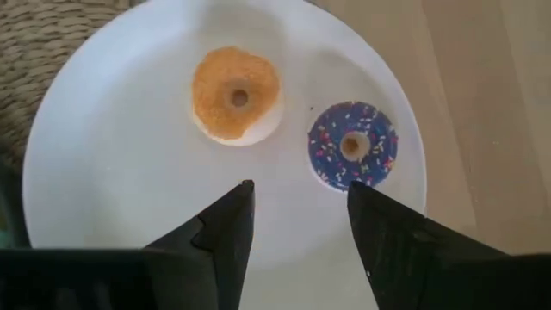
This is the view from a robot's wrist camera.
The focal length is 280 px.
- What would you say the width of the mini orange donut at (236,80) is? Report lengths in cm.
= 4.0
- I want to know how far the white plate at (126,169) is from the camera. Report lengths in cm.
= 14.7
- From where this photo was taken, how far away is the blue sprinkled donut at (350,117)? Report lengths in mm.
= 140
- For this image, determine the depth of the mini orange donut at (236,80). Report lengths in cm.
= 12.8
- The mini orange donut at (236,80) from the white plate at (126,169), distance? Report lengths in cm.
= 7.6
